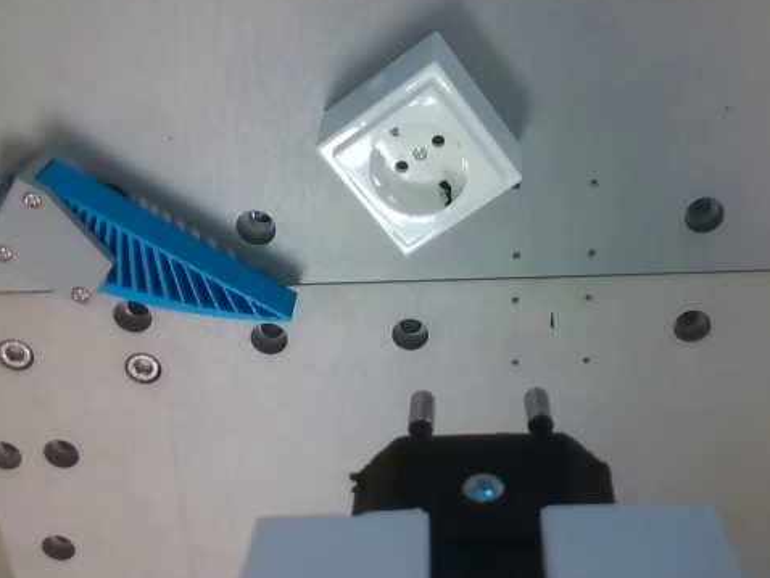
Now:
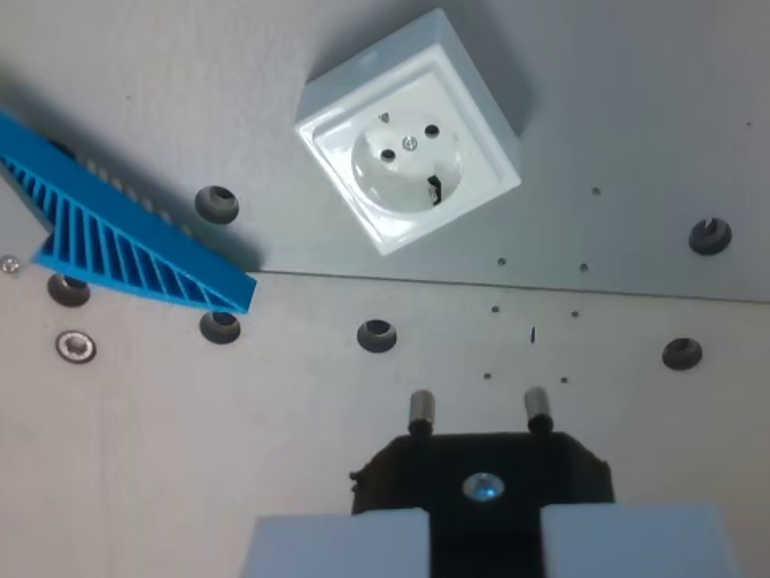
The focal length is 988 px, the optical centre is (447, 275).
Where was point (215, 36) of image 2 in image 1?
[241, 77]
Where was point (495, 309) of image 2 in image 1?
[515, 300]
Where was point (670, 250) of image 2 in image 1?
[669, 230]
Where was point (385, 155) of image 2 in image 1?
[399, 166]
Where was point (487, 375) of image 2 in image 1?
[514, 362]
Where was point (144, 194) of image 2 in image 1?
[191, 223]
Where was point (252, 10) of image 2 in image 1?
[271, 51]
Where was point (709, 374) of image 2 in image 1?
[719, 343]
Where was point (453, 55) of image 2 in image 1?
[450, 71]
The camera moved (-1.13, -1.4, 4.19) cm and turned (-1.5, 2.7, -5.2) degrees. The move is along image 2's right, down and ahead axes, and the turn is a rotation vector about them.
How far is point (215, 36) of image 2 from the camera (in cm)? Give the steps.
Match in image 1: (241, 77)
Lens distortion: small
Corrected for the turn = (241, 77) rotated by (1.5, -2.7, 5.2) degrees = (211, 27)
Disparity in y = 27 − 36 = -9 px, too small to triangulate
Depth by eye ≈ 37.8 cm
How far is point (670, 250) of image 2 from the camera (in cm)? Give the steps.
Match in image 1: (669, 230)
Lens distortion: small
Corrected for the turn = (669, 230) rotated by (1.5, -2.7, 5.2) degrees = (625, 223)
Disparity in x = 625 − 670 = -45 px
Pixels from centre = 625 − 447 = 178 px
Depth = (focal length × move right − pixels from centre × move ahead) / disparity = (988 × (-1.13) − 178 × 4.19) / (-45) = (-1116.44 − 745.82) / (-45) = -1862.26 / (-45) = 41.4 cm
